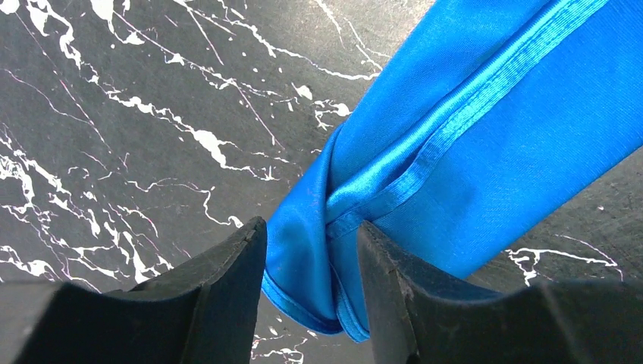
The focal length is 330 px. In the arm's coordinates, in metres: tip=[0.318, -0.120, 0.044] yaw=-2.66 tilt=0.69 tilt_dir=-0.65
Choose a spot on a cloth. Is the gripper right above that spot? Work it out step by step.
Cloth: at (497, 117)
Going straight down, the gripper lands at: (310, 223)
Error right in the image ≈ 0.073 m
Error up in the image ≈ 0.049 m
Image right, in the arm's axes = (cos(yaw), sin(yaw)) = (cos(-2.66), sin(-2.66)) = (-0.886, -0.463)
Image up, in the arm's axes = (-sin(yaw), cos(yaw)) = (0.463, -0.886)
Move = error right × image right + error up × image up = 0.073 × (-0.886, -0.463) + 0.049 × (0.463, -0.886) = (-0.042, -0.077) m
Target = tip + move = (0.318, -0.120) + (-0.042, -0.077) = (0.276, -0.197) m
Length of the move = √((-0.042)² + (-0.077)²) = 0.088 m
Lined up (within 0.02 m)? 0.088 ≥ 0.02, so no
